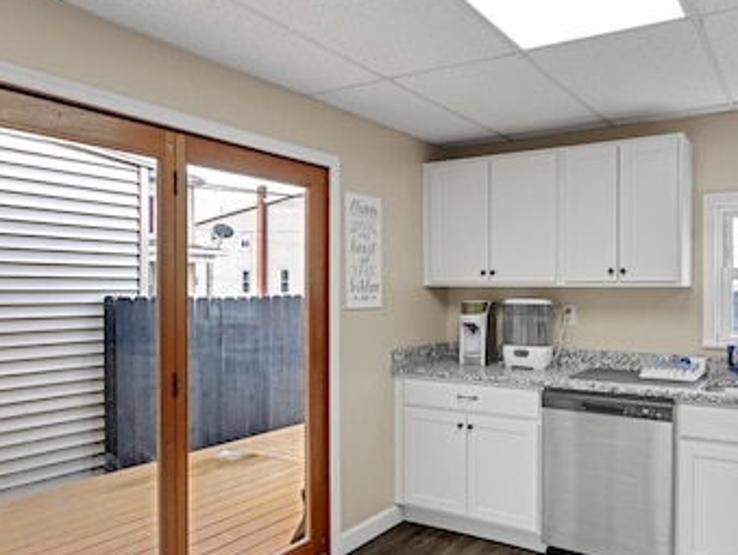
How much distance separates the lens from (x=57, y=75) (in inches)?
88.3

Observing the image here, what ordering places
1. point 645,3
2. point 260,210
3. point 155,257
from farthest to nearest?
1. point 260,210
2. point 155,257
3. point 645,3

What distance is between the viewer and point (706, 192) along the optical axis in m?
3.42

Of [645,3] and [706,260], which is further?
[706,260]

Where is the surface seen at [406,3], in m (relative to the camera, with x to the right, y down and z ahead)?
(0.13, -0.91, 2.19)

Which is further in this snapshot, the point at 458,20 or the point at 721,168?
the point at 721,168

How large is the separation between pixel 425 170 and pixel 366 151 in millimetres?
585

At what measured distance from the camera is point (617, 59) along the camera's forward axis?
104 inches

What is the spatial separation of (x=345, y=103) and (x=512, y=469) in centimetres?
211

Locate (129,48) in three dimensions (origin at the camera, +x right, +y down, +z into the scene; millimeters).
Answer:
(-865, -831, 2461)

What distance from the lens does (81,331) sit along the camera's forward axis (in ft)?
7.68

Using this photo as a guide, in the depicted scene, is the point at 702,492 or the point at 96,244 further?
the point at 702,492

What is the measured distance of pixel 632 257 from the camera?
11.0 ft

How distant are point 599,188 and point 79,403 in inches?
107

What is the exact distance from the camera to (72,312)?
91.6 inches

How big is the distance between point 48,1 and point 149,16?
30 cm

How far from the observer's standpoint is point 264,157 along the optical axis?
304 centimetres

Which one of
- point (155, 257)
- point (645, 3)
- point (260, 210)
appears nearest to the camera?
point (645, 3)

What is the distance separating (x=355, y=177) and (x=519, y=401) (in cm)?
150

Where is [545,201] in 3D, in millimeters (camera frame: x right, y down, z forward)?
(1018, -433, 3656)

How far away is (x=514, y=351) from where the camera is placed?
3767mm

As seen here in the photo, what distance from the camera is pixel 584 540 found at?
10.3 feet

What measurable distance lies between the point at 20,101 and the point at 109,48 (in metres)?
0.39
